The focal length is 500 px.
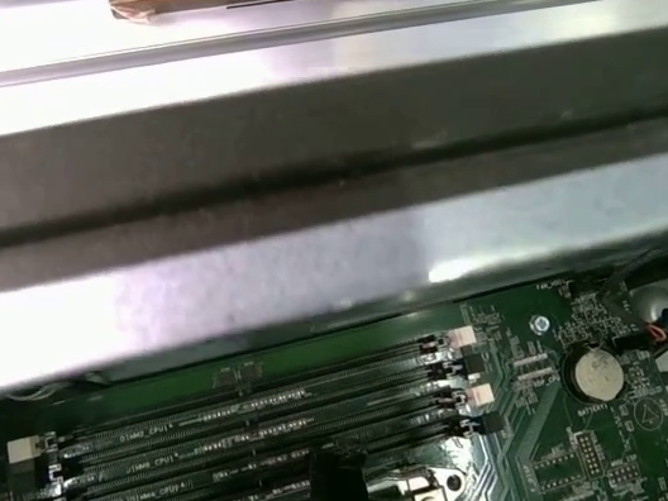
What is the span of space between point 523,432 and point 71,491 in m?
0.162

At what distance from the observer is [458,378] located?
18.0cm

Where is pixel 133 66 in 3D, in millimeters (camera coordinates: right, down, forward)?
(-91, -83, 225)

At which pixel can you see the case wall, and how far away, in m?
(284,194), 0.039 m

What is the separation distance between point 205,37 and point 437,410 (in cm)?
19.4

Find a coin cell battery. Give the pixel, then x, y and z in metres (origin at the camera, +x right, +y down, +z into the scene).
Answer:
[595, 373], at (0.100, 0.048, 0.195)

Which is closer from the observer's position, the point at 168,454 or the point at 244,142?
the point at 244,142

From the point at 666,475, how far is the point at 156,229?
0.755ft

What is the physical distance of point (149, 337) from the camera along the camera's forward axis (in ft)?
0.115

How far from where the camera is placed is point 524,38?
26.1 centimetres

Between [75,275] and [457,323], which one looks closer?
[75,275]

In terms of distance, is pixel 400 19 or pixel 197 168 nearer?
pixel 197 168

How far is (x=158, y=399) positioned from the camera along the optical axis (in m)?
0.172

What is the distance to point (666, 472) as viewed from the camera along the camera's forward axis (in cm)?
19.5

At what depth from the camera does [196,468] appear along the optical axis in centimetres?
16.7

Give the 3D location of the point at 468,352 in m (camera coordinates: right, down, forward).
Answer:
(0.048, 0.036, 0.179)

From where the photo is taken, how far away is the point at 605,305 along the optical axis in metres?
0.210

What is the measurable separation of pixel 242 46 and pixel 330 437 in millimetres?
179

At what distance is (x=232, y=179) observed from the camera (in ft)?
0.124
